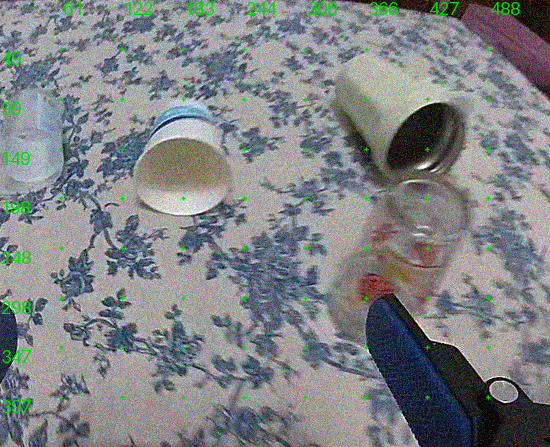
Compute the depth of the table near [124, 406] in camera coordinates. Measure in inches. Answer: 8.7 in.
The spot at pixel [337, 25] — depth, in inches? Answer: 25.8 in.
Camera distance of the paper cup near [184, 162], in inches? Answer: 12.0 in.
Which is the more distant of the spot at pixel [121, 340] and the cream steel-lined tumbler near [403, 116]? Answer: The cream steel-lined tumbler near [403, 116].
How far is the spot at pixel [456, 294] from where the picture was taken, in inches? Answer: 12.5 in.
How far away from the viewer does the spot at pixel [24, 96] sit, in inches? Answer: 12.6 in.
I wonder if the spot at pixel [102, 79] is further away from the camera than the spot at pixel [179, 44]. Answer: No.
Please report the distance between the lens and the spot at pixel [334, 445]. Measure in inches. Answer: 9.0 in.
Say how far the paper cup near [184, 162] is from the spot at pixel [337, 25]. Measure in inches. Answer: 18.9 in.
